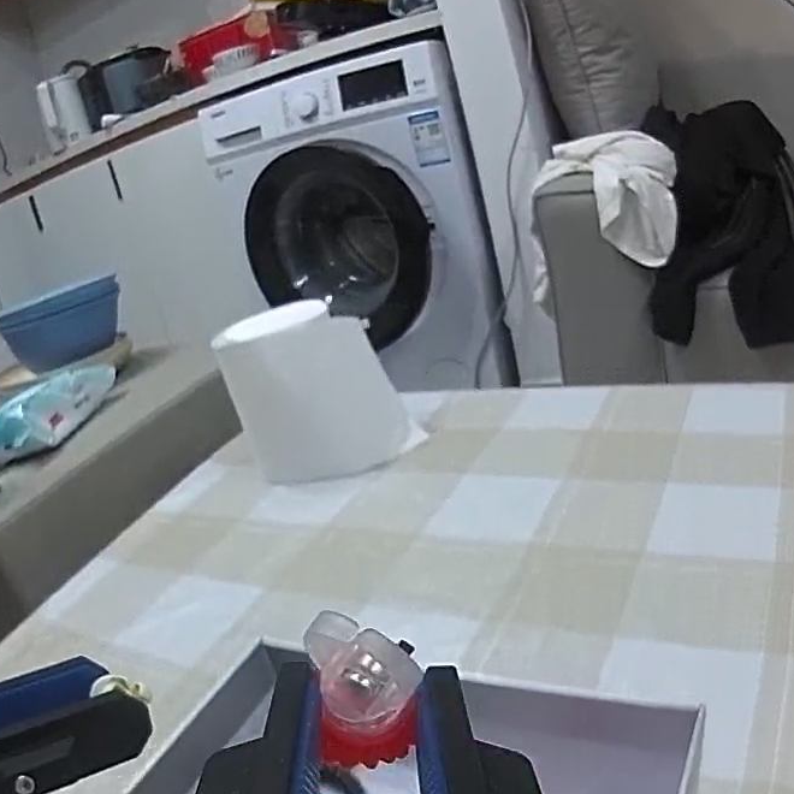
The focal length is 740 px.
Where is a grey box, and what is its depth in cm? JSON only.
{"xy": [612, 764], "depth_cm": 24.6}
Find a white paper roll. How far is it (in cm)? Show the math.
Location: (319, 406)
Edges: (241, 420), (380, 365)
Size in pixels = sqrt((380 - 241)**2 + (420 - 365)**2) = 149 px
True size ~ 11.8 cm
Depth = focal length * true size / size in pixels = 740 * 11.8 / 149 = 58.6 cm
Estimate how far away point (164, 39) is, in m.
2.016
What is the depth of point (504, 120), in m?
1.280
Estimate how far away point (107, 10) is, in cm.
203.0
